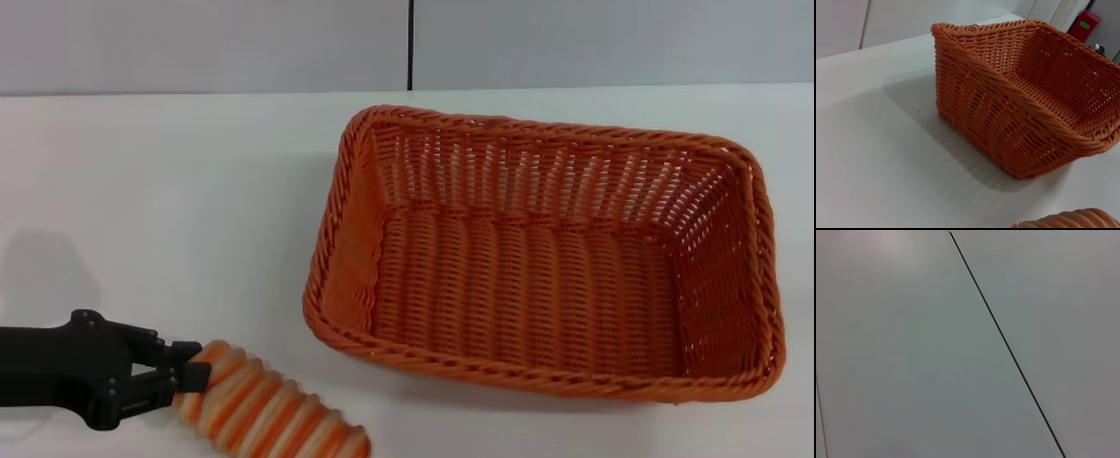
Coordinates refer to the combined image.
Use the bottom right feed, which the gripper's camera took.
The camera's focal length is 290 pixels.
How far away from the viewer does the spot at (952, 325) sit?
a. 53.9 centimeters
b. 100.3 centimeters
a
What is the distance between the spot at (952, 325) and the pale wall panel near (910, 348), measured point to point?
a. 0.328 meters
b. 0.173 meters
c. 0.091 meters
c
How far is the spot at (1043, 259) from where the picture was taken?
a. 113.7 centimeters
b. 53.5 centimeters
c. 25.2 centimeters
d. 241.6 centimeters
b
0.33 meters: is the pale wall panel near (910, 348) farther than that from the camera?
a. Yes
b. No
a
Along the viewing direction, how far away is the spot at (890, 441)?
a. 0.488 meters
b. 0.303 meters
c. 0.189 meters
a
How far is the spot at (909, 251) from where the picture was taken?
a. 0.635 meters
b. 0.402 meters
a
